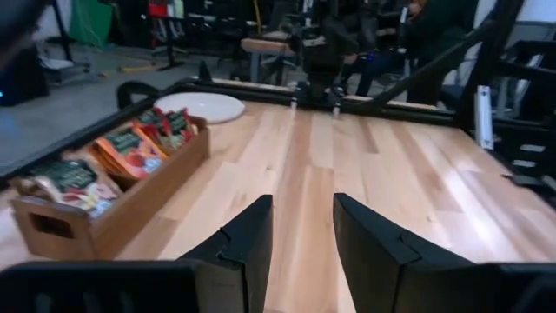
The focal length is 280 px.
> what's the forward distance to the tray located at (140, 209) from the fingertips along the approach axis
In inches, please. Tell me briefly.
Approximately 6.5 inches.
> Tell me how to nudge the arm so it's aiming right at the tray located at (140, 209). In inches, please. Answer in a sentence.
Move 6.3 inches left and 3.8 inches down to align with the tray located at (140, 209).
